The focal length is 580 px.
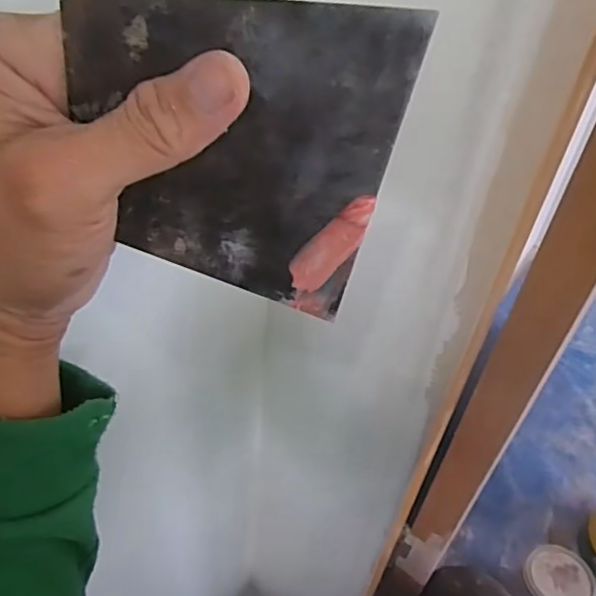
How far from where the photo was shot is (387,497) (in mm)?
474

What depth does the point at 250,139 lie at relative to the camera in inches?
7.18

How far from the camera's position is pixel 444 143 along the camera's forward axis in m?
0.29

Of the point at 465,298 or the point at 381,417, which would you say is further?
the point at 381,417

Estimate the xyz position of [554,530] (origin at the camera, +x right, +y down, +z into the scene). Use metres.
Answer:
(0.460, 0.417, 0.998)

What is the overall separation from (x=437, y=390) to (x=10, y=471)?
0.854 feet

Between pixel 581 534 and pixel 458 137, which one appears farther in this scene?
pixel 581 534

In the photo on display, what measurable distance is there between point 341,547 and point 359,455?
0.522 feet

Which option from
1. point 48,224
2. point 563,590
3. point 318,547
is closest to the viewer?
point 48,224

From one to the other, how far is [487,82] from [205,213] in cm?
14.8

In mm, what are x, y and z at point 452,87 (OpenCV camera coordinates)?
(71, -96, 273)

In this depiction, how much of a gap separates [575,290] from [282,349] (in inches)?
8.51

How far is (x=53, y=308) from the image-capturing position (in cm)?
19.4

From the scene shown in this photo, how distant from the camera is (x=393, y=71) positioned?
16.5 cm

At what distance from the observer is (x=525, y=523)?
39.33 inches

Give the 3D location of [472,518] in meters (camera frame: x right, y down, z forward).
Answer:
(0.312, 0.394, 0.998)

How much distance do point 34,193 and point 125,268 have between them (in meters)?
0.14

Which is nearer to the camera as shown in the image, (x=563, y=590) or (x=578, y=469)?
(x=563, y=590)

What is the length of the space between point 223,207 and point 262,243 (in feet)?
0.06

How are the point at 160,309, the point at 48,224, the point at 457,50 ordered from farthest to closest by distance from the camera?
the point at 160,309
the point at 457,50
the point at 48,224

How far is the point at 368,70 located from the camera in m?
0.17

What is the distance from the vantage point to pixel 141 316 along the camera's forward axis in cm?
31.4

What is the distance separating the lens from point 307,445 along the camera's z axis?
0.51 m
